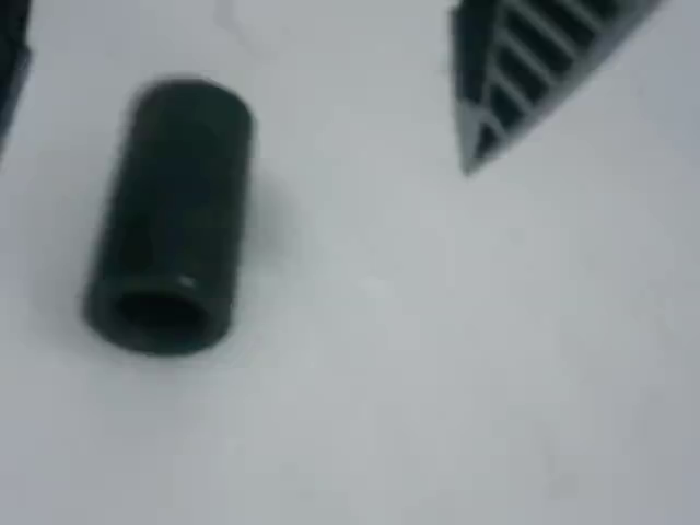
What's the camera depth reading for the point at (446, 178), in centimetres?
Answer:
The range from the camera to the point at (446, 178) is 13.1 cm.
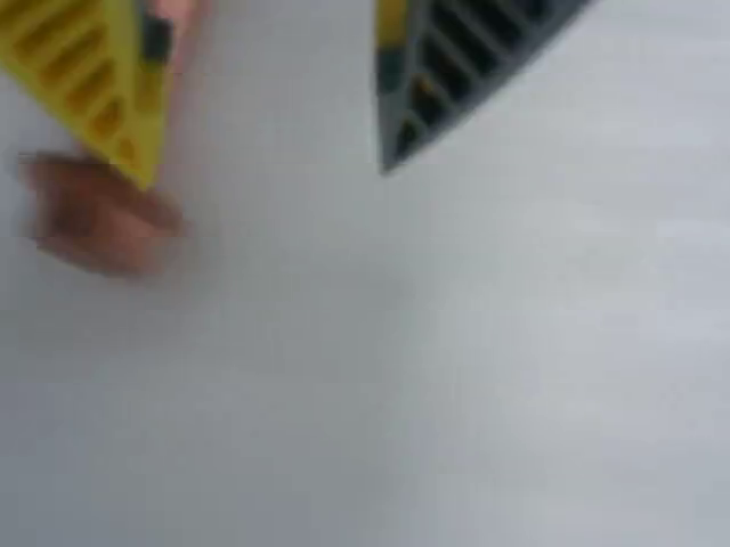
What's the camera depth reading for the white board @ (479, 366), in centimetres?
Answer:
The range from the camera to the white board @ (479, 366) is 16.1 cm.
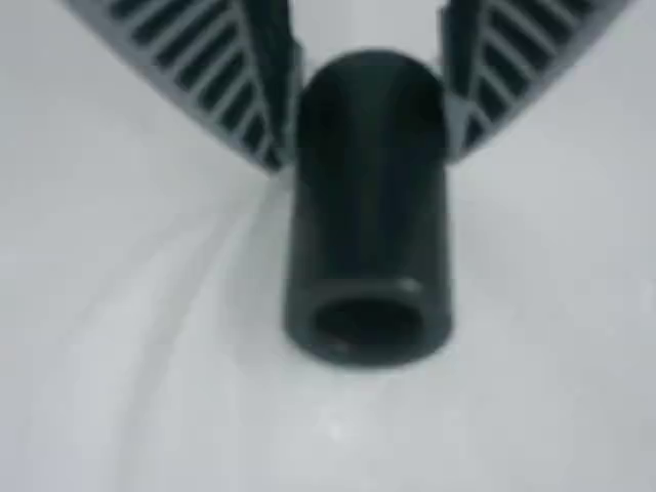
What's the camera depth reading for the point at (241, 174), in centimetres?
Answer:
The range from the camera to the point at (241, 174) is 13.6 cm.
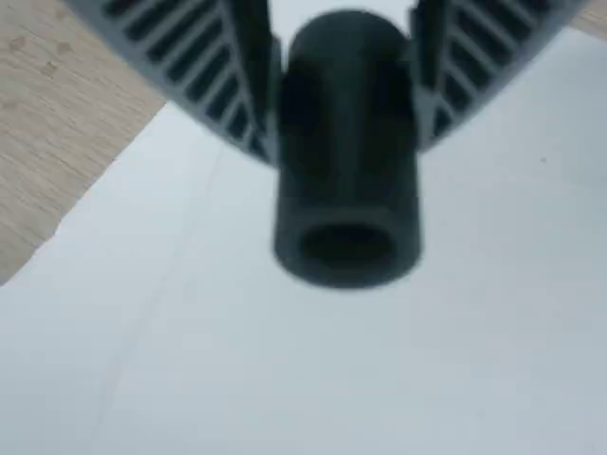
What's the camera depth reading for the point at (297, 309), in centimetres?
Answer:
The range from the camera to the point at (297, 309) is 24.7 cm.
